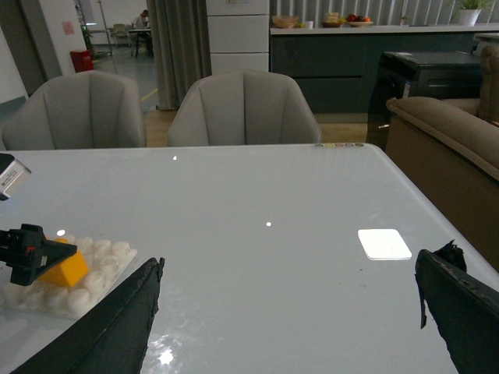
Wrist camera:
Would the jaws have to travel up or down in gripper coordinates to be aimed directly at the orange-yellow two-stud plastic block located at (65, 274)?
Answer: Down.
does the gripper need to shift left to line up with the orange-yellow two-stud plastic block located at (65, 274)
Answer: Yes.
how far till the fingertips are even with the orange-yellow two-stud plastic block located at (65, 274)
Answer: Approximately 20.1 centimeters.
